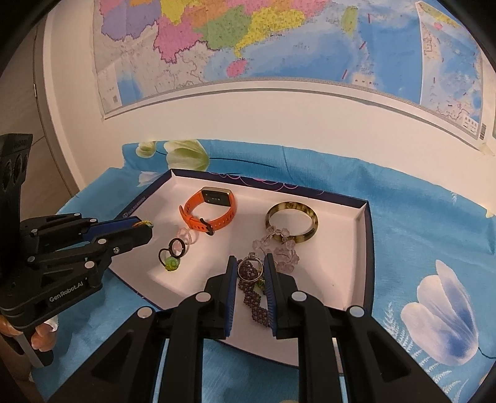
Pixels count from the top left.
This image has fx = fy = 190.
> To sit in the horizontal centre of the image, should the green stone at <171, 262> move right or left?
Right
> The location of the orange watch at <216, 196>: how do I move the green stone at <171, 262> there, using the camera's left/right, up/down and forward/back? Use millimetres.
Right: 38 mm; up: 72 mm; forward: 62 mm
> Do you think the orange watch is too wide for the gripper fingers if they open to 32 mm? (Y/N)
Y
